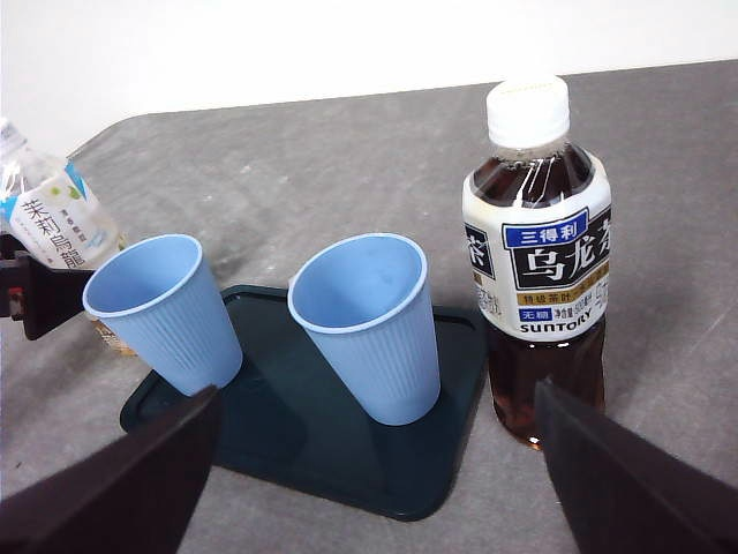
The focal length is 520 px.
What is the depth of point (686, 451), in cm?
28.9
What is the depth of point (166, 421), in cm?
10.0
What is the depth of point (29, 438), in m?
0.412
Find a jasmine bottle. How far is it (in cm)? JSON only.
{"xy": [52, 212], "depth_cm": 35.4}
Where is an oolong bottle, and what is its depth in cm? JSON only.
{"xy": [536, 266], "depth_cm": 21.8}
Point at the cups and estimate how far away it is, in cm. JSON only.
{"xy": [167, 313], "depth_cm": 32.9}
